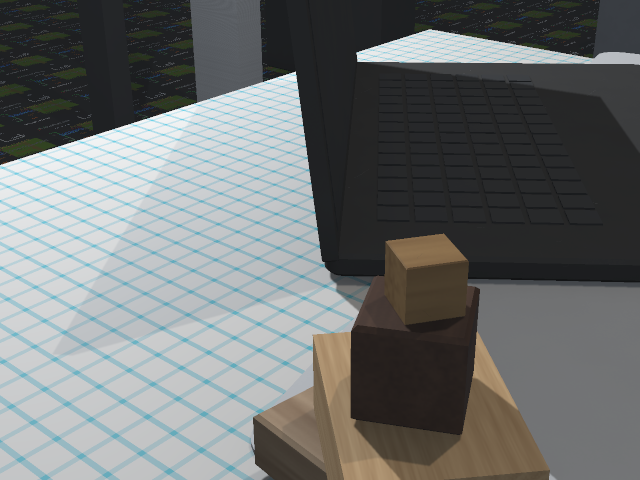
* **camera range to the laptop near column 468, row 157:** 53 cm
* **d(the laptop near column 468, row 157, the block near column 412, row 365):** 31 cm
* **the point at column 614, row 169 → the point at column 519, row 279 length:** 13 cm
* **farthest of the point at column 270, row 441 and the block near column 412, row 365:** the point at column 270, row 441
